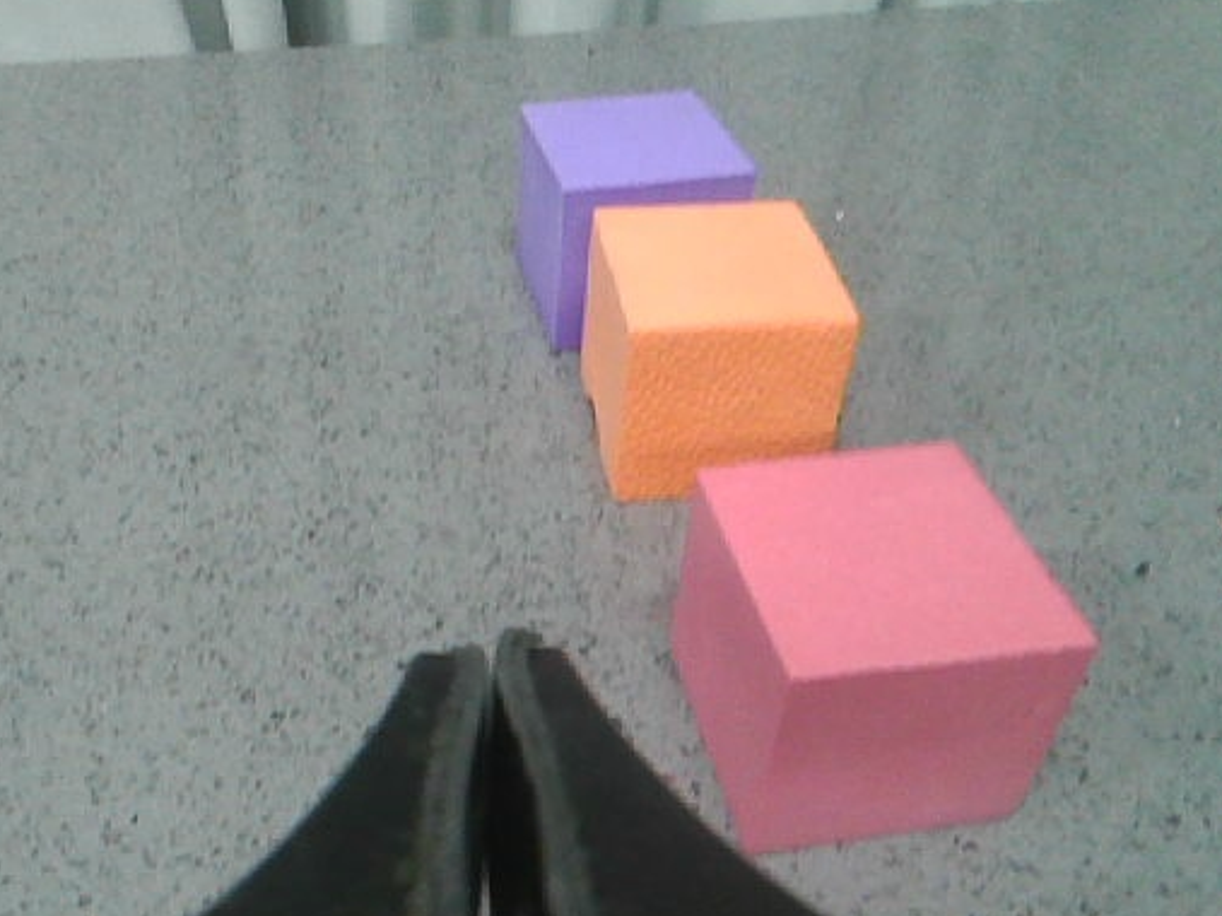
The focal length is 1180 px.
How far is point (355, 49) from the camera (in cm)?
58.1
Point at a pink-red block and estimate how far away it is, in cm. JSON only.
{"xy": [883, 652], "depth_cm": 21.6}
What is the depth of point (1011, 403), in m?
0.36
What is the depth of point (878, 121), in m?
0.52
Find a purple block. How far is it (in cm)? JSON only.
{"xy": [598, 150], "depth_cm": 36.9}
